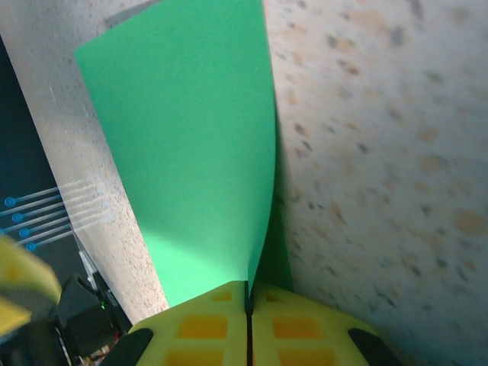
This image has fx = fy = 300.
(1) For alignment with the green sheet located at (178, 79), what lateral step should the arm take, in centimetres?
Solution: left by 2.3
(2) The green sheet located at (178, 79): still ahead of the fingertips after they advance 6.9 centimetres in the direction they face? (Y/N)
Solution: N
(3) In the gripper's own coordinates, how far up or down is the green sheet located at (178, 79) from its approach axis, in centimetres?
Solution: up by 6.1
